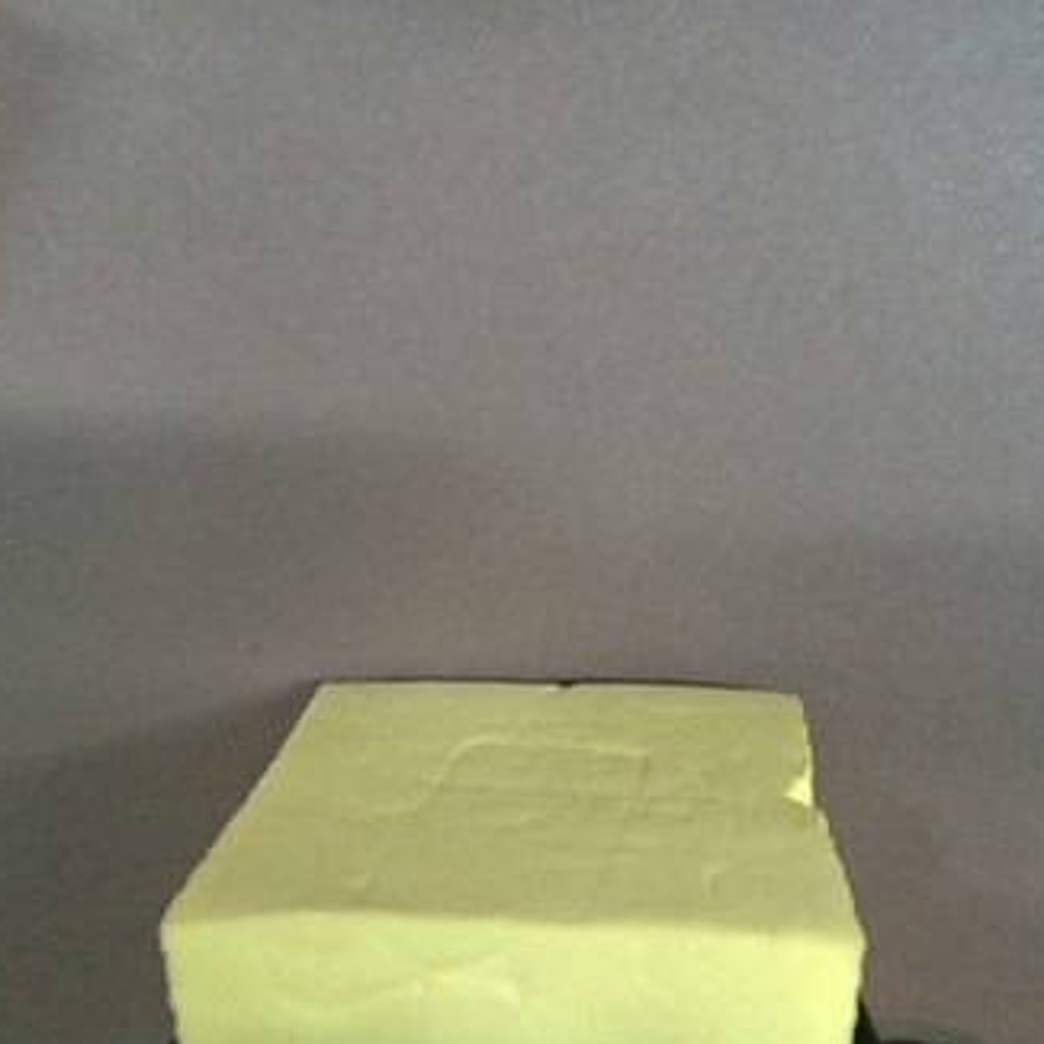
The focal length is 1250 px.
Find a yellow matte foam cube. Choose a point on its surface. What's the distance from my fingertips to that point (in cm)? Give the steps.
Where the fingertips would meet: at (548, 946), depth ≈ 16.4 cm
Yellow matte foam cube: at (512, 952), depth ≈ 10.2 cm
Ahead = object depth - fingertip depth = 10.2 - 16.4 = -6.2 cm
Right of the fingertips ≈ 0.1 cm
Down from the fingertips ≈ -2.2 cm
Straight-line distance = √(ahead² + right² + down²) = √((-6.2)² + 0.1² + (-2.2)²) = 6.6 cm
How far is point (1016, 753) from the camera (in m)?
0.17
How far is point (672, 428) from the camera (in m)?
0.17
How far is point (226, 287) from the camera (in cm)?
16.4
